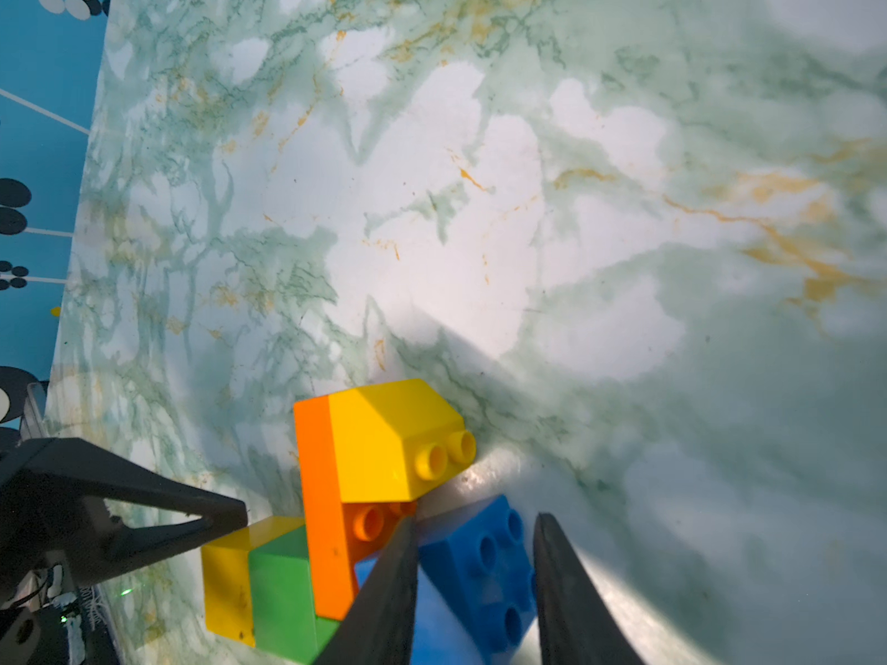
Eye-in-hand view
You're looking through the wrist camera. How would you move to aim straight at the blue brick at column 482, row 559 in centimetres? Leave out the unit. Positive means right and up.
(+0.4, -0.5)
